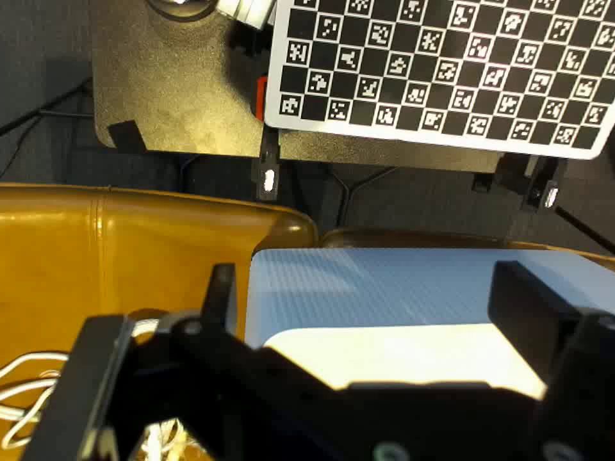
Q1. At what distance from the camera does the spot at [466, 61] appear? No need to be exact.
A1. 41 centimetres or so.

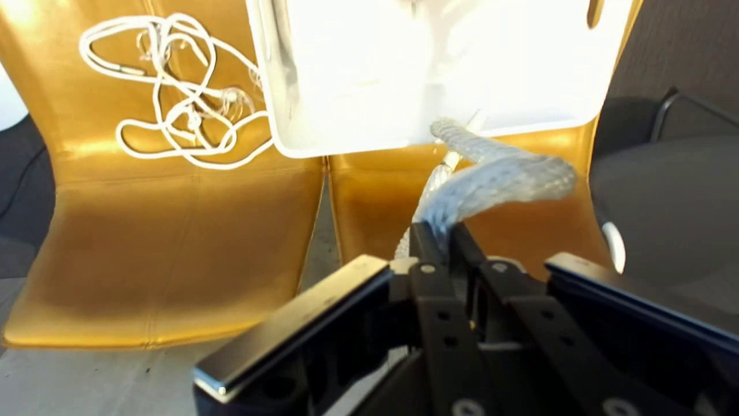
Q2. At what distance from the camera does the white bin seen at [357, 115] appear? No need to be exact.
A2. 57 centimetres or so.

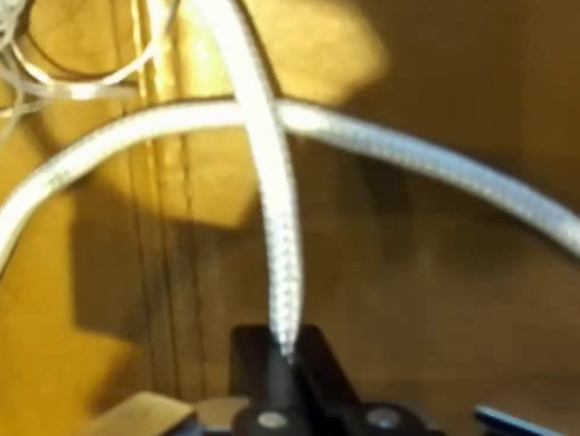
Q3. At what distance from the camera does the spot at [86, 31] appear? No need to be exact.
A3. 17 centimetres or so.

